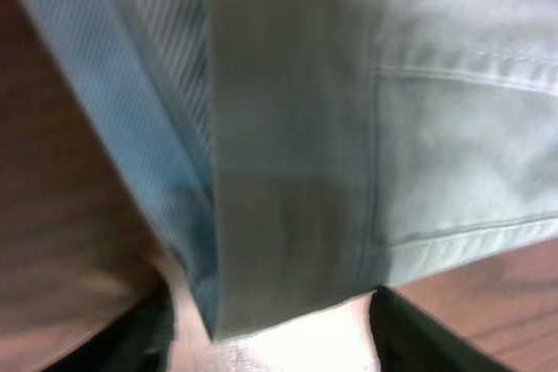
Operator: Along the gripper's axis, how far is the cloth @ x=397, y=161 ahead of the jaws? No need to be exact.
Robot: 2 cm
Operator: On which side, left or right, of the fingers is the cloth @ x=397, y=161?
(A) right
(B) left
Robot: (A)
Operator: According to the camera on the gripper, do we move up or down to point at the cloth @ x=397, y=161?
(A) up
(B) down
Robot: (A)
